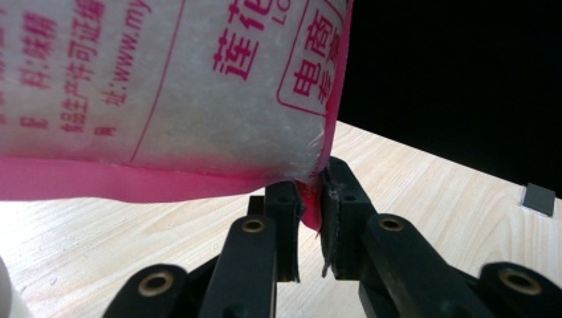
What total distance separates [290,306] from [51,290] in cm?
13.5

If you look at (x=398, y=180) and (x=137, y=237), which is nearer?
(x=137, y=237)

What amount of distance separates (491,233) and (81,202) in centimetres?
32.0

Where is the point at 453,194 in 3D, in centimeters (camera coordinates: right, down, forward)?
(15.8, 3.2, 26.1)

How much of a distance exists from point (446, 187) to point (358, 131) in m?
0.129

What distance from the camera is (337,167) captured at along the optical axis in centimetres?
9.9

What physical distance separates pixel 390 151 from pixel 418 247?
0.278m

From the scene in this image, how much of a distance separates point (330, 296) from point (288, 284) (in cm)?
2.6

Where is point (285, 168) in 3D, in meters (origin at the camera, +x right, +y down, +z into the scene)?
(0.001, 0.003, 0.088)

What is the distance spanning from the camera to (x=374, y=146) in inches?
13.08

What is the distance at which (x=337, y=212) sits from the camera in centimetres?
7.8

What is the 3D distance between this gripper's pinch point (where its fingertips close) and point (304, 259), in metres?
0.097

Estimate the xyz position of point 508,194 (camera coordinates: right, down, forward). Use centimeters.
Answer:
(21.2, 3.2, 26.7)

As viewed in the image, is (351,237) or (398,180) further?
(398,180)

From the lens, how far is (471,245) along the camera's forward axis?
8.16 inches

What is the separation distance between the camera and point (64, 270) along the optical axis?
0.565 feet

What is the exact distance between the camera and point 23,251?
183 millimetres

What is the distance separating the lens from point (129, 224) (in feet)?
0.678

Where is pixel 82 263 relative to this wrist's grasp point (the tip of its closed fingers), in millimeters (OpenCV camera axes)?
(-133, 57, 64)

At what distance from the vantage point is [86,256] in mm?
181

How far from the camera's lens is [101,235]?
19.7 centimetres

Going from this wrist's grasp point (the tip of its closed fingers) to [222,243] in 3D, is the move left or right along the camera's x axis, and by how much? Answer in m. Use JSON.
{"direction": "left", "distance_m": 0.050}

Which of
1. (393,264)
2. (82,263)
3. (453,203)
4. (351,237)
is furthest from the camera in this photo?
(453,203)

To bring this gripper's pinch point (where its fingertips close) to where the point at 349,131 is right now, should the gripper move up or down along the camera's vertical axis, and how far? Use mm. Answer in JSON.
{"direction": "up", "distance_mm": 42}

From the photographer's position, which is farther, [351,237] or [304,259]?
[304,259]

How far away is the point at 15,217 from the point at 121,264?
10.0cm

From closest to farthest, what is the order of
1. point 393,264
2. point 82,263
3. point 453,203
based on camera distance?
point 393,264 → point 82,263 → point 453,203
